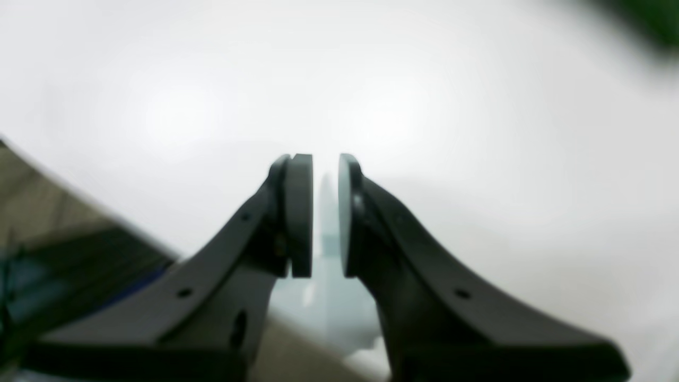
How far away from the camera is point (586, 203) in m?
0.142

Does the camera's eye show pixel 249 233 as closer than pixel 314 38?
Yes

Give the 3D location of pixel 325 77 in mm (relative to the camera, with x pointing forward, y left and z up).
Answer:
(139, 6, 55)

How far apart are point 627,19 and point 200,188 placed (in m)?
0.217

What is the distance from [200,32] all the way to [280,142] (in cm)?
6.5

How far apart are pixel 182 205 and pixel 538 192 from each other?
0.585 feet

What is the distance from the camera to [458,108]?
0.454ft

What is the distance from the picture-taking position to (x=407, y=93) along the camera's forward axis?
0.139 meters

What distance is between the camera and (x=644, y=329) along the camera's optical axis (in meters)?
0.149

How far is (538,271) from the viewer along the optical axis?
14.7cm

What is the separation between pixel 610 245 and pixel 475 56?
11.7cm

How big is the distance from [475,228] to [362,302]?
0.225 ft

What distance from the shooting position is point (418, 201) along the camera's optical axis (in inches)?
5.70

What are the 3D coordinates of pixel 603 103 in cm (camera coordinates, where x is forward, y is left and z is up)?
(13.5, -12.5, 4.2)

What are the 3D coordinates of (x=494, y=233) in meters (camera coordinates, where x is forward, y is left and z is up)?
(0.145, -0.078, -0.021)

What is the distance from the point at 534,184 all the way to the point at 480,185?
0.026m

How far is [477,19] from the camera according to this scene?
133 millimetres

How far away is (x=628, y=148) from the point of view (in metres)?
0.138

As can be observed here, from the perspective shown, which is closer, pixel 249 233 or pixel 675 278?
pixel 249 233

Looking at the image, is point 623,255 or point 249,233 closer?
point 249,233

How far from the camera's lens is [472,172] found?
14.2 centimetres
